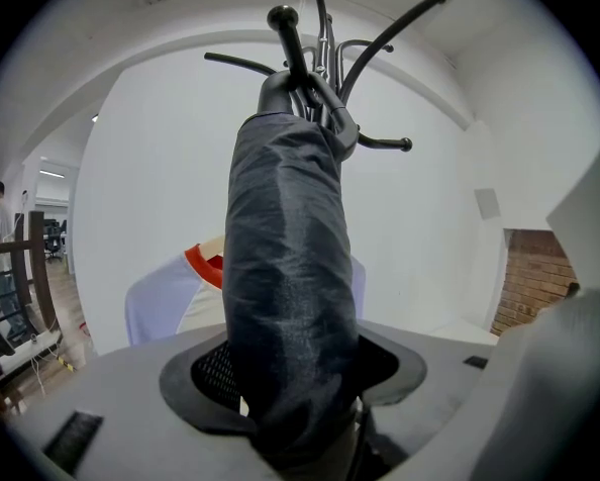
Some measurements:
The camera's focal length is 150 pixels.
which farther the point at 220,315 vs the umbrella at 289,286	point at 220,315
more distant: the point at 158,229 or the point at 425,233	point at 425,233
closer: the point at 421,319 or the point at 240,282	point at 240,282
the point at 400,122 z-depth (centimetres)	55.0
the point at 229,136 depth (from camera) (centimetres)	42.8
